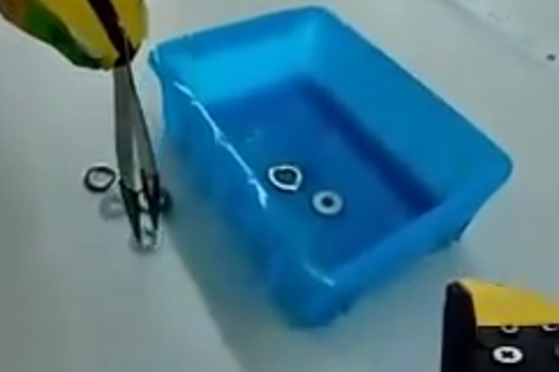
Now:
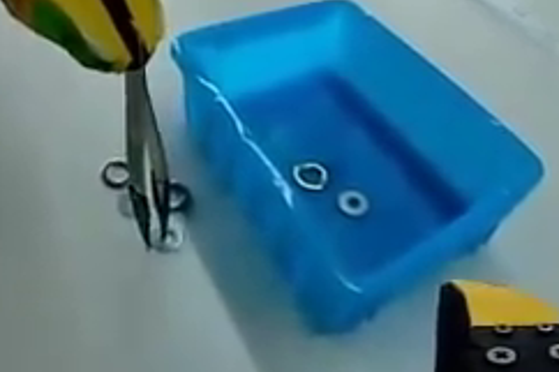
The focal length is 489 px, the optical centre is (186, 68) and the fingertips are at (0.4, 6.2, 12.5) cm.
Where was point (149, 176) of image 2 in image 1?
[137, 171]
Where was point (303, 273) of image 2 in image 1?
[278, 270]
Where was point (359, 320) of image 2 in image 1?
[333, 313]
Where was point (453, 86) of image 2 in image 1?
[425, 90]
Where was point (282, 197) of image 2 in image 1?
[258, 198]
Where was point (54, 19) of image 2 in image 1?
[45, 20]
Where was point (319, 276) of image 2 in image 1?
[294, 272]
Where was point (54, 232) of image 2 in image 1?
[39, 234]
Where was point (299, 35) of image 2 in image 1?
[274, 43]
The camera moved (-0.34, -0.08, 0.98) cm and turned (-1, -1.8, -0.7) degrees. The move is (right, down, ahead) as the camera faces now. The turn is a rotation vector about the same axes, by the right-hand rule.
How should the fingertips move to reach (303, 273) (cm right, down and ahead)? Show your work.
In image 1: (278, 270)
Lens distortion: too large to triangulate
Estimated depth: about 17.7 cm
Right of the camera: about 4.6 cm
Down from the camera: about 8.1 cm
From the fingertips = (right, down, depth) - fingertips = (4.6, 8.1, 17.7) - (0.4, 6.2, 12.5) = (4.2, 1.9, 5.2) cm
Between the fingers? no
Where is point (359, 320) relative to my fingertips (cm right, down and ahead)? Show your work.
In image 1: (333, 313)
Lens distortion: too large to triangulate
Estimated depth: about 17.2 cm
Right of the camera: about 7.1 cm
Down from the camera: about 10.3 cm
From the fingertips = (right, down, depth) - fingertips = (7.1, 10.3, 17.2) - (0.4, 6.2, 12.5) = (6.7, 4.1, 4.7) cm
Between the fingers? no
